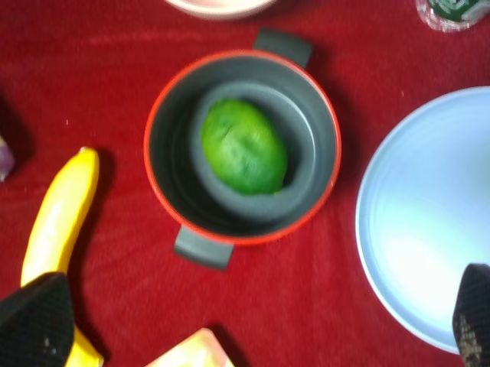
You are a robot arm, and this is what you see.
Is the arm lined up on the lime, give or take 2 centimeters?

No

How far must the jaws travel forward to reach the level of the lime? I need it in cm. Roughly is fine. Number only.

22

